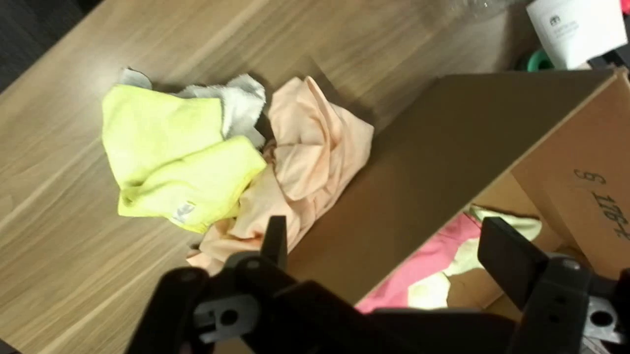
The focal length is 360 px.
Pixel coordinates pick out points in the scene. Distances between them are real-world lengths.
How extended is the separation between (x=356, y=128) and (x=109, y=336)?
19.12 inches

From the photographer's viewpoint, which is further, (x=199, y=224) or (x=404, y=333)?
(x=199, y=224)

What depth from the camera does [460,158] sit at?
0.332 m

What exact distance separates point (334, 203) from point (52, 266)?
1.343 feet

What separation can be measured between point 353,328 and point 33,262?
0.593 metres

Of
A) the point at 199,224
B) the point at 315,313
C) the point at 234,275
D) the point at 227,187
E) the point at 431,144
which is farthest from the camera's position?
the point at 199,224

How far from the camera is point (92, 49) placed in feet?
1.453

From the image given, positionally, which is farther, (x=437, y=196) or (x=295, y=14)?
(x=295, y=14)

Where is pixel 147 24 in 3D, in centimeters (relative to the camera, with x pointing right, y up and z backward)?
(-20.7, 19.0, -44.4)

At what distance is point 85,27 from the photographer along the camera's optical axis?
436 millimetres

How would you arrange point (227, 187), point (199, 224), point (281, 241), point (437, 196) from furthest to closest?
1. point (199, 224)
2. point (227, 187)
3. point (437, 196)
4. point (281, 241)

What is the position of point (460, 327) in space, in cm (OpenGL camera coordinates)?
(3.6, -3.7, -9.0)

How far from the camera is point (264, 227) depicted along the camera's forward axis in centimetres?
41.7

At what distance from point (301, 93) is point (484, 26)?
0.280 metres

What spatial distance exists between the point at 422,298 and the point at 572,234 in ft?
0.741

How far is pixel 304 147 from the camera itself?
39.9cm

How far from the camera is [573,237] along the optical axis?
1.673 feet

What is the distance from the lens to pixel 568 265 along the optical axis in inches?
4.53

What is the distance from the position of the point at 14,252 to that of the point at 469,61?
68.7cm

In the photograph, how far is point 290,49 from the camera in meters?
0.473

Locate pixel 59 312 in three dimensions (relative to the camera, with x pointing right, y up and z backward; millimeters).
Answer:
(-377, -196, -531)

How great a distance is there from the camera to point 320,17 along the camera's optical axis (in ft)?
1.532

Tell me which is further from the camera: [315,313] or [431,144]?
[431,144]
